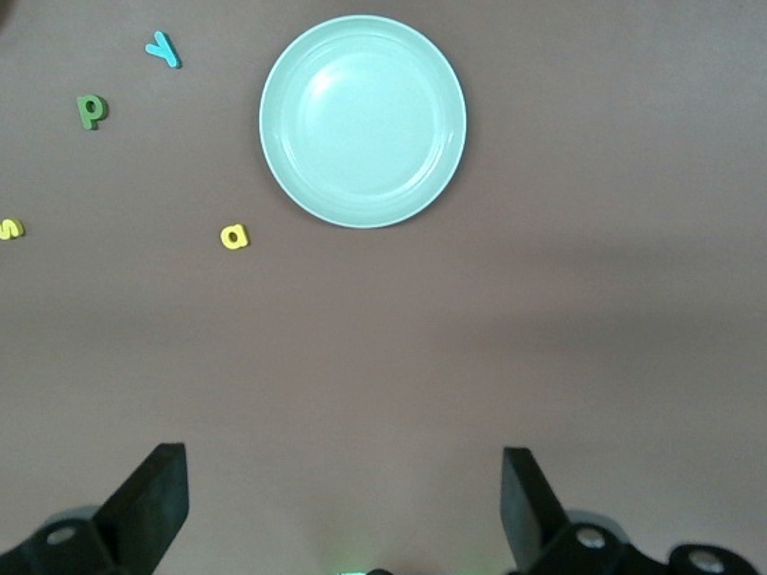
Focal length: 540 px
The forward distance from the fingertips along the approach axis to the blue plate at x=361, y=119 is 38.9 centimetres.
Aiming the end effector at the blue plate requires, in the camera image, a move up.
